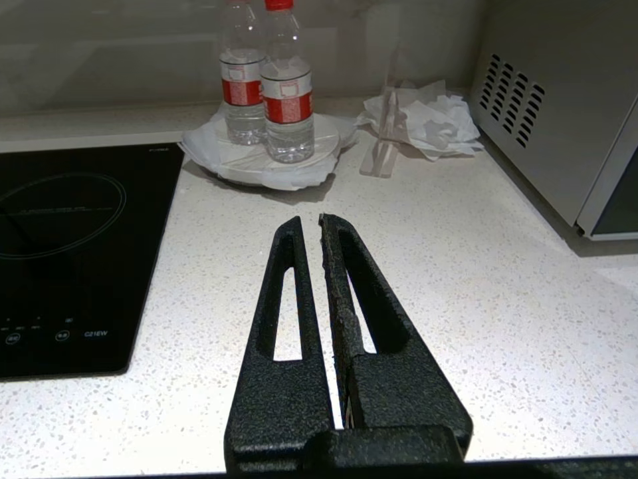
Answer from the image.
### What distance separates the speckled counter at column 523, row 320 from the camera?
~409 millimeters.

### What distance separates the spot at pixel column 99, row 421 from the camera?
~318 millimeters.

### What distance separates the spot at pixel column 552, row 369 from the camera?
~370 millimeters.

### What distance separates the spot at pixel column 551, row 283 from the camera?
~447 millimeters.

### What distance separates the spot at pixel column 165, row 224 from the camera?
~505 millimeters.

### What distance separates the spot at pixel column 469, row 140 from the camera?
~649 millimeters.

